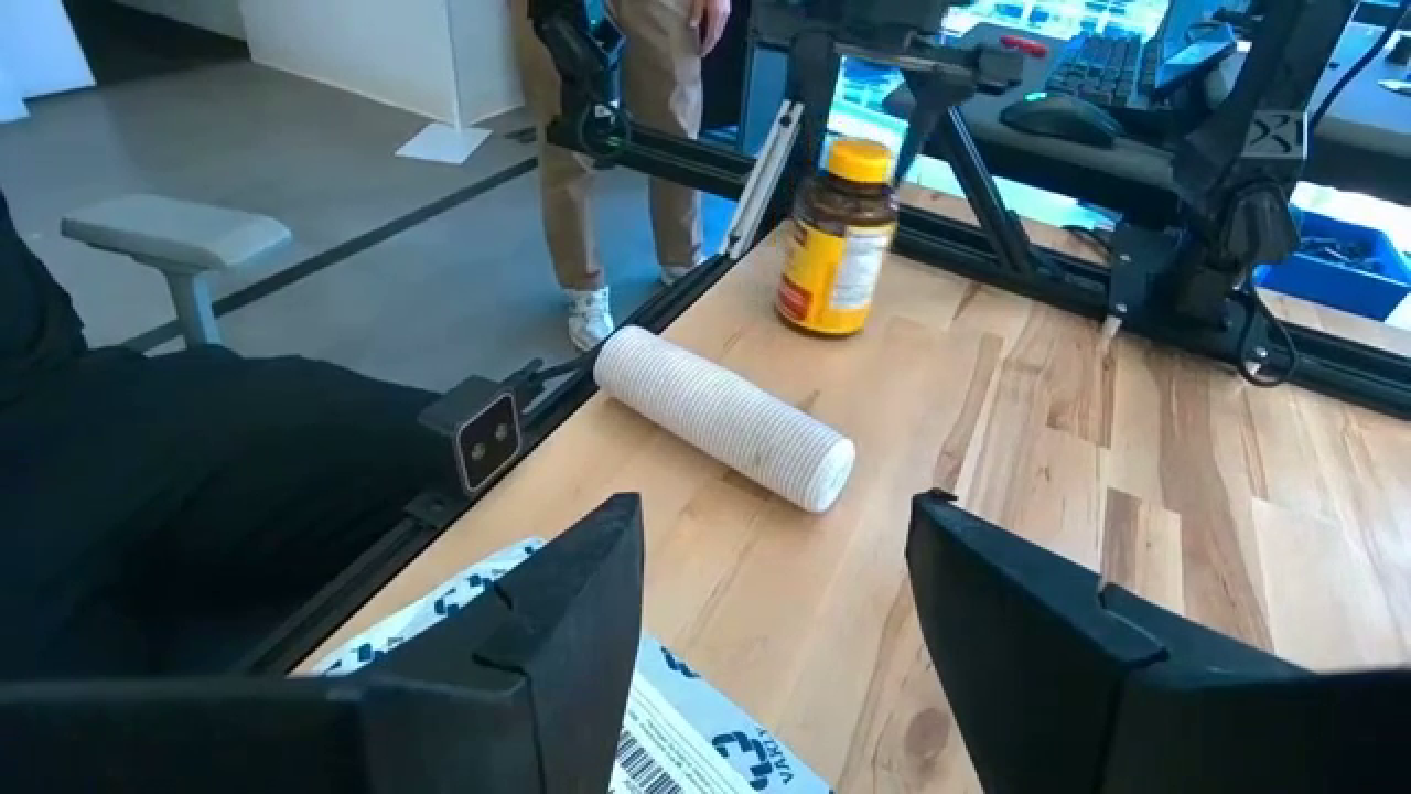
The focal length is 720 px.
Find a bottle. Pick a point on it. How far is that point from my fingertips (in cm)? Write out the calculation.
Where the fingertips would meet: at (787, 520), depth ≈ 10.9 cm
Bottle: at (845, 206), depth ≈ 47.9 cm
Forward = object depth - fingertip depth = 47.9 - 10.9 = 37.0 cm
Right of the fingertips ≈ 7.5 cm
Down from the fingertips ≈ -14.8 cm
Total distance = √(forward² + right² + down²) = √(37.0² + 7.5² + (-14.8)²) = 40.5 cm
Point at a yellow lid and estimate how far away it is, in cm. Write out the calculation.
Pixel: (860, 157)
Opposite edges: (830, 161), (889, 161)
Apparent size = 889 - 830 = 59 px
Actual size ≈ 3.9 cm
Distance = focal length · actual size / apparent size = 720 · 3.9 / 59 = 47.6 cm
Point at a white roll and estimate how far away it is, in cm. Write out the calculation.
Pixel: (746, 428)
Opposite edges: (604, 347), (843, 484)
Apparent size = √((843 - 604)² + (484 - 347)²) = 275 px
Actual size ≈ 16.5 cm
Distance = focal length · actual size / apparent size = 720 · 16.5 / 275 = 43.2 cm
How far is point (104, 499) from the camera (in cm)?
55.3
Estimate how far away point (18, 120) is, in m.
2.527
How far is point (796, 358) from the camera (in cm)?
51.9
